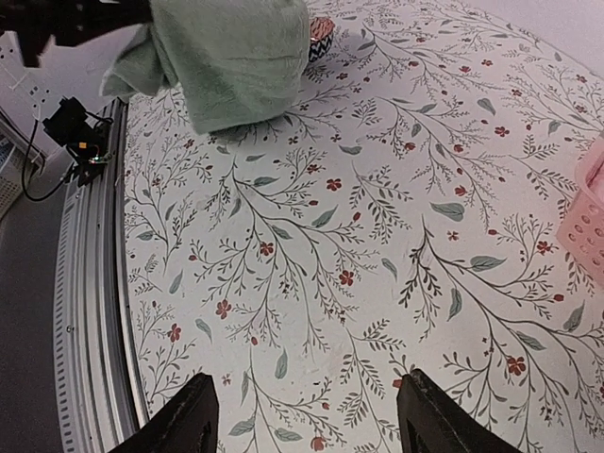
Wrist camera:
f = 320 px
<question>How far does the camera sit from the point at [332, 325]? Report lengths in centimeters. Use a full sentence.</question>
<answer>The estimated depth of the point at [332, 325] from the camera is 25.9 cm.</answer>
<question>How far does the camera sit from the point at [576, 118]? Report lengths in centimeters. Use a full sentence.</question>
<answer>The estimated depth of the point at [576, 118] from the camera is 27.4 cm.</answer>
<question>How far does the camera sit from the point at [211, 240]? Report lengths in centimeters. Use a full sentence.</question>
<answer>The estimated depth of the point at [211, 240] from the camera is 34.8 cm.</answer>
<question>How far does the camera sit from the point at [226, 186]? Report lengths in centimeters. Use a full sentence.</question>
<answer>The estimated depth of the point at [226, 186] from the camera is 38.3 cm.</answer>
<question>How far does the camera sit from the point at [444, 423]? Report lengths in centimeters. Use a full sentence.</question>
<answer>The estimated depth of the point at [444, 423] from the camera is 6.1 cm.</answer>
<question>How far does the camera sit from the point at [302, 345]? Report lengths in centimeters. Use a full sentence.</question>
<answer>The estimated depth of the point at [302, 345] from the camera is 25.8 cm.</answer>
